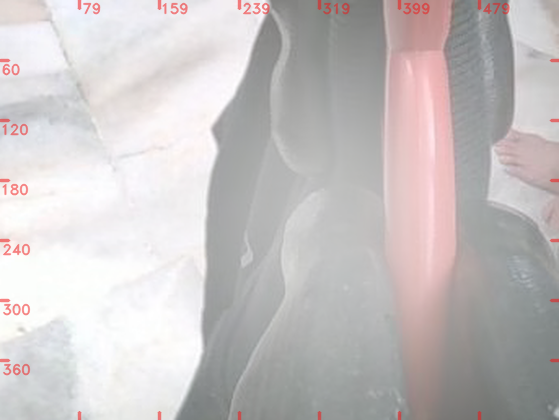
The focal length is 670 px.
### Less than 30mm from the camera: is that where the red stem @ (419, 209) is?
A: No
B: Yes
A

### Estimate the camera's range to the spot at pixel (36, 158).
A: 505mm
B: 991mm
B

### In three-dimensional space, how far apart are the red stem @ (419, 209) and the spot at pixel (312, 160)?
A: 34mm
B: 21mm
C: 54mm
C

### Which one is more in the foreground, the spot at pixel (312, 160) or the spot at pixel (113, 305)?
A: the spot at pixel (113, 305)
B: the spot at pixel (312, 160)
B

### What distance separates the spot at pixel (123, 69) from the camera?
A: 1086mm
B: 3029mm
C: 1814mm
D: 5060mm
A

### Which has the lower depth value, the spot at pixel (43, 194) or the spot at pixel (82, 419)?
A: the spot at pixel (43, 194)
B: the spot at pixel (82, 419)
B

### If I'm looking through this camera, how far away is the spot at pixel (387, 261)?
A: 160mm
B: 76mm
B

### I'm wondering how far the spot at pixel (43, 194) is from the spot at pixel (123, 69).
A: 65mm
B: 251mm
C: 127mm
B

